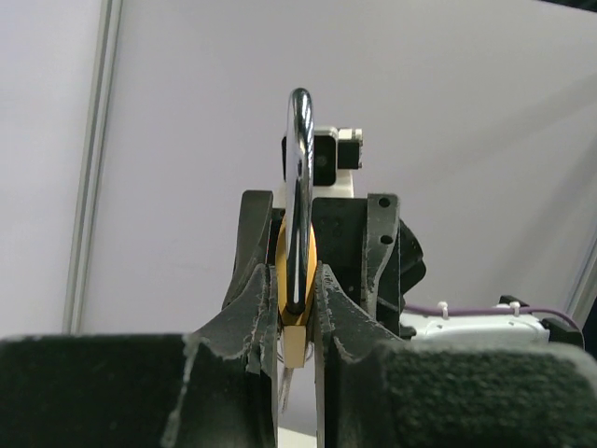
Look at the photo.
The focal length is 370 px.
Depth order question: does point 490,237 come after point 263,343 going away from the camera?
yes

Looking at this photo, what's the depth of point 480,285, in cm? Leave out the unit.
72.5

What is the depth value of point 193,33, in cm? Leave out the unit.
69.9

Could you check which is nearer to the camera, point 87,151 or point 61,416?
point 61,416

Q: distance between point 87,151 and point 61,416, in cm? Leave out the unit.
84.5

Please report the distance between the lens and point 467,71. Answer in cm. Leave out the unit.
65.7

